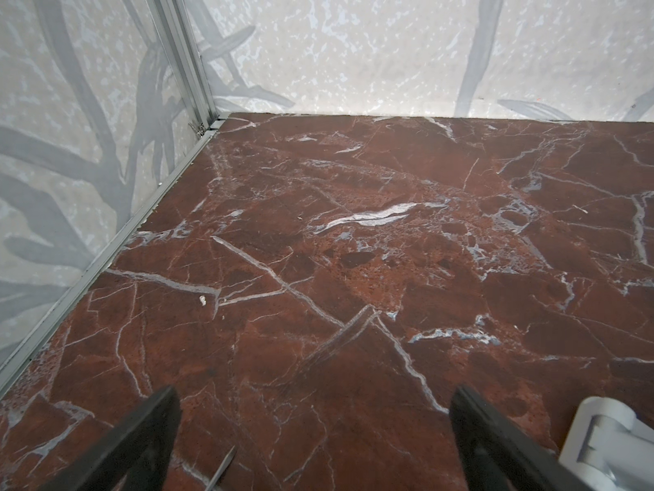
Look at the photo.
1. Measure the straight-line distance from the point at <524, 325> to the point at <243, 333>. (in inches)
7.3 inches
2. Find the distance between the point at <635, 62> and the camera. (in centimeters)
33.4 centimeters
